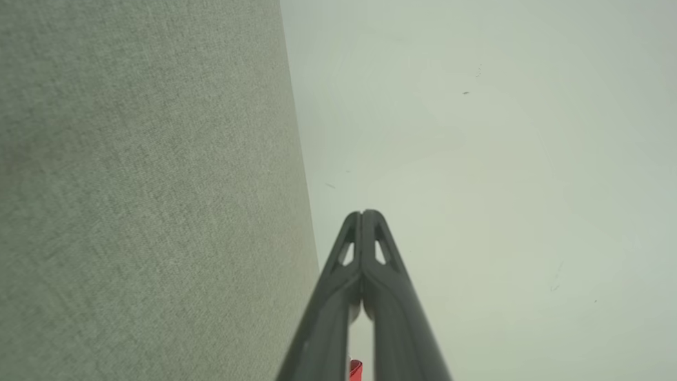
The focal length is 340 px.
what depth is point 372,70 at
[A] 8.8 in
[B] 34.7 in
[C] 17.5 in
C
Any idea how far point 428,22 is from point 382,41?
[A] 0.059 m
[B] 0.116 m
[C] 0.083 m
A
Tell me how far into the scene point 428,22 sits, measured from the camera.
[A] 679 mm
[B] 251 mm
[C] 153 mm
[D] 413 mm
D
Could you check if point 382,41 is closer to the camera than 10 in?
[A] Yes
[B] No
B
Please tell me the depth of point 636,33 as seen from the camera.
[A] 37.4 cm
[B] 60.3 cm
A
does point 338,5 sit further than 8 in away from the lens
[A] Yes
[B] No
A
